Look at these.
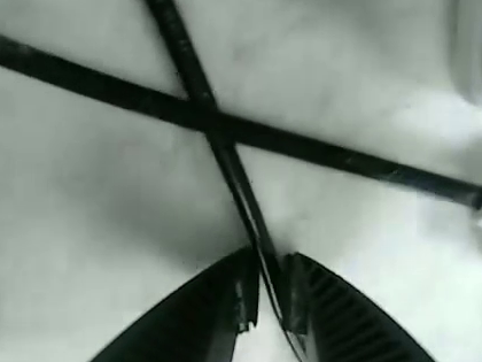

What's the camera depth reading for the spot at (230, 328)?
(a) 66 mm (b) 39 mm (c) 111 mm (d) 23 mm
c
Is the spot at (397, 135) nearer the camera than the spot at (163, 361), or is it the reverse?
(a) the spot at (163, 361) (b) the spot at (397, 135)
a
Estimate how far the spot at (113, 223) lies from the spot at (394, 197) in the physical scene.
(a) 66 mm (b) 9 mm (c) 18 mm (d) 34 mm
a
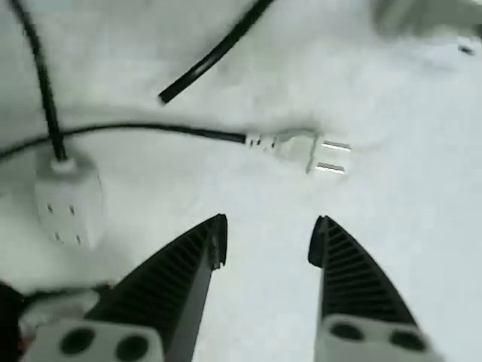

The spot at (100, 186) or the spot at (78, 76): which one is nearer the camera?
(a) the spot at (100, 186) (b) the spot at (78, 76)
b
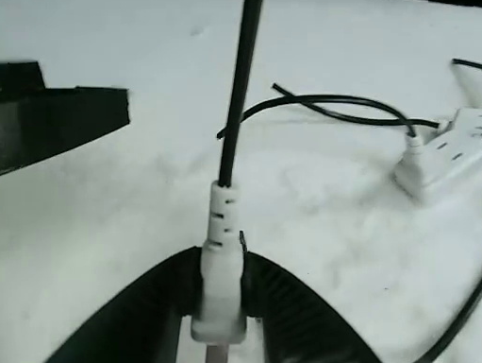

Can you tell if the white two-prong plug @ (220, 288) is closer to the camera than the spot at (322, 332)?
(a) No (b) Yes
a
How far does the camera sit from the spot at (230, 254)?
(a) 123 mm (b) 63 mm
a
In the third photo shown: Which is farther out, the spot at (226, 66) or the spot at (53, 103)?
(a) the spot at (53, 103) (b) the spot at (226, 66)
b
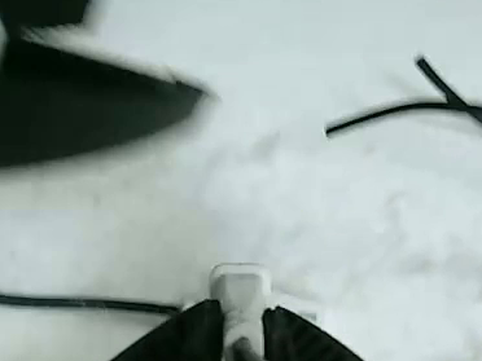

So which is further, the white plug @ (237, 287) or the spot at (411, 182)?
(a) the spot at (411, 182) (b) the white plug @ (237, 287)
a
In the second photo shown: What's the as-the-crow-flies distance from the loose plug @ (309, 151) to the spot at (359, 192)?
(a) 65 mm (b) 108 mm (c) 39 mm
c
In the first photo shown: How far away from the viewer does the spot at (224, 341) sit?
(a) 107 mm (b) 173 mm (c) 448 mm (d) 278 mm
a
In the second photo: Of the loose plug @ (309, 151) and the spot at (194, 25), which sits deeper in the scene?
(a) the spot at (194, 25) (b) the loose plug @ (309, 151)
b
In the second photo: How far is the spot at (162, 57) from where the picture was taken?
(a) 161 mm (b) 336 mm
a
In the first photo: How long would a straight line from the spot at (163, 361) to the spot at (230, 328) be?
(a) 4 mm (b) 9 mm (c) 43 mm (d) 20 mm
d
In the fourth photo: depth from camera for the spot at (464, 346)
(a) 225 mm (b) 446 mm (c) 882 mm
a
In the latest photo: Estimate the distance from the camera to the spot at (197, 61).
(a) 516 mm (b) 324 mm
b
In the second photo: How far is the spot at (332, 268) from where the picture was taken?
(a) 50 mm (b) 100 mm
b
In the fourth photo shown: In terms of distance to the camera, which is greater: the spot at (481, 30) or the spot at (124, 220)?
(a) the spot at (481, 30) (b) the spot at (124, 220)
a
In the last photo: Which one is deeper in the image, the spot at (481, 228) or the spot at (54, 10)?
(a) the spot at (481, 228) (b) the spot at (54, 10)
a
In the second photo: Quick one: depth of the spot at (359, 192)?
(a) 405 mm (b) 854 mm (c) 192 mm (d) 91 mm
c
